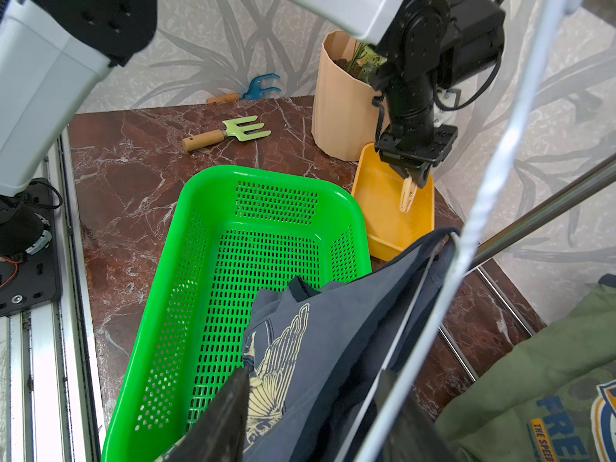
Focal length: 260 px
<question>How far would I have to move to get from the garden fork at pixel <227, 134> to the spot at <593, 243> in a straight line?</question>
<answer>about 0.705 m</answer>
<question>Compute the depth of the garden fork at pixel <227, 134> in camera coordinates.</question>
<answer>about 0.550 m</answer>
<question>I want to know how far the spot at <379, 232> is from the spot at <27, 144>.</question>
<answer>about 0.489 m</answer>
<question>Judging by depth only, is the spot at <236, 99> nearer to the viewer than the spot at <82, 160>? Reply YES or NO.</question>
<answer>NO</answer>
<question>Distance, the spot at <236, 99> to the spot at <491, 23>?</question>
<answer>about 0.556 m</answer>
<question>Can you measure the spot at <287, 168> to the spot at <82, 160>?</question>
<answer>about 0.361 m</answer>
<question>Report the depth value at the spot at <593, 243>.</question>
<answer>about 0.440 m</answer>
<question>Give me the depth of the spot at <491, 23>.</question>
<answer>about 0.271 m</answer>
